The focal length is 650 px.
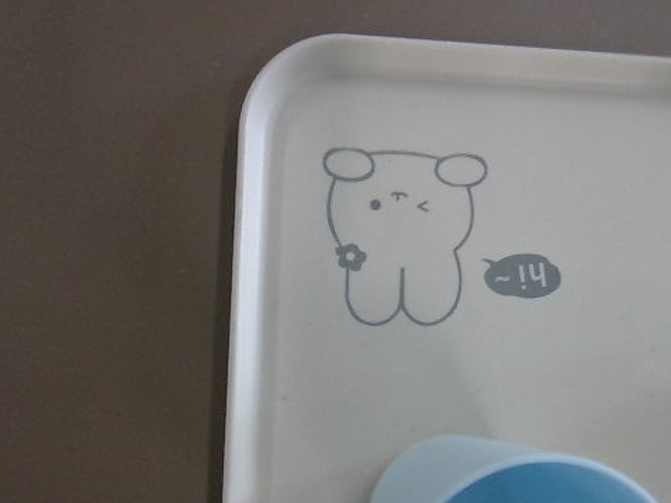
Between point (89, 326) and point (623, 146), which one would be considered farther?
point (623, 146)

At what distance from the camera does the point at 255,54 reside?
0.24m

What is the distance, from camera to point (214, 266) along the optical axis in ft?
0.76

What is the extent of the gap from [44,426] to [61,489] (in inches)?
0.86

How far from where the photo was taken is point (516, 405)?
231 millimetres

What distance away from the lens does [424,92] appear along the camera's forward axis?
244 millimetres

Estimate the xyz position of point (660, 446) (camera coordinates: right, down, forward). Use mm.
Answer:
(119, 72, 232)

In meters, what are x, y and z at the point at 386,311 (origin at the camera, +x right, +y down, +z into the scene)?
(0.018, 0.021, 0.232)

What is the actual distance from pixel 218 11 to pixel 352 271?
0.11 metres

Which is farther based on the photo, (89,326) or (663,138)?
(663,138)

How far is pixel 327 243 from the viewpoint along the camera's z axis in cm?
23.4

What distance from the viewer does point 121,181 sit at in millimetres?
233

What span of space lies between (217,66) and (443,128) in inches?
3.34

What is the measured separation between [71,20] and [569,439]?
0.762 ft

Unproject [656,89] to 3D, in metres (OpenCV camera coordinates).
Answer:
(0.123, -0.062, 0.249)

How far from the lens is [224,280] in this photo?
9.08 inches

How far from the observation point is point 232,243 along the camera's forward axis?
0.23 m

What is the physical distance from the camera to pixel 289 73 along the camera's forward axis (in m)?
0.23

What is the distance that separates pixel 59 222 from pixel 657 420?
0.23 metres
